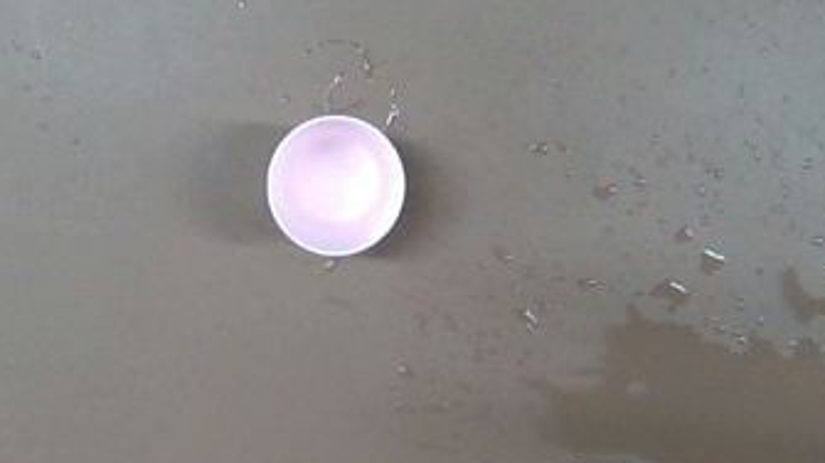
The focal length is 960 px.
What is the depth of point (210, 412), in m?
0.64
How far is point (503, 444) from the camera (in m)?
0.64
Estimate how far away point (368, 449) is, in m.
0.64
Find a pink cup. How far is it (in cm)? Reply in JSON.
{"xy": [336, 173], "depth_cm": 54.4}
